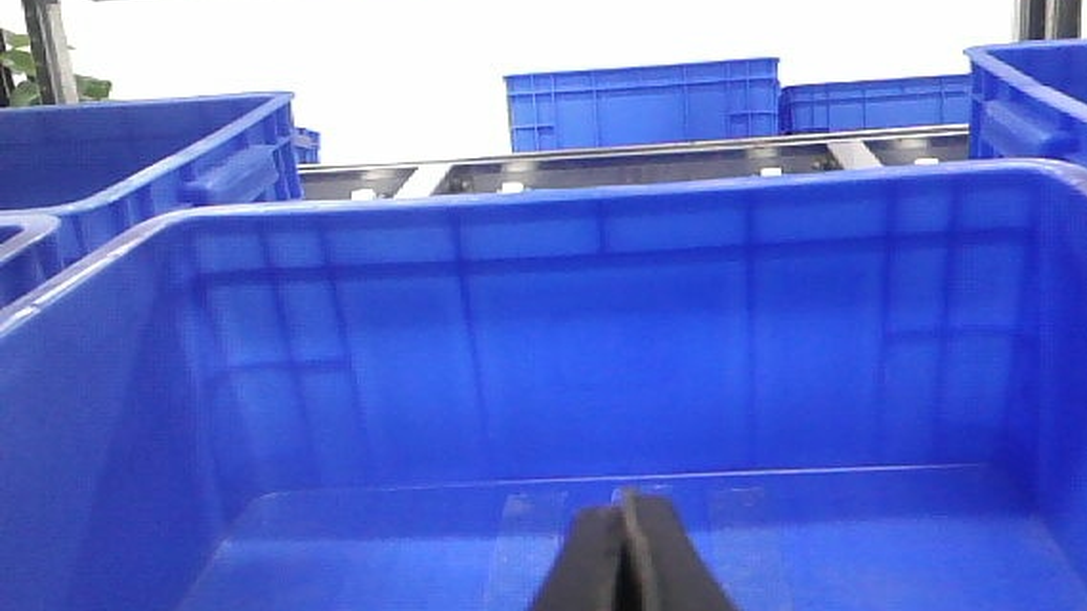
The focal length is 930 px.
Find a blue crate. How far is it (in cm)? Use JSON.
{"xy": [711, 100], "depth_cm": 133.1}
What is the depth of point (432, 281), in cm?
44.2
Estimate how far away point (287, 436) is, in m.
0.478
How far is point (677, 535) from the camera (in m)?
0.101
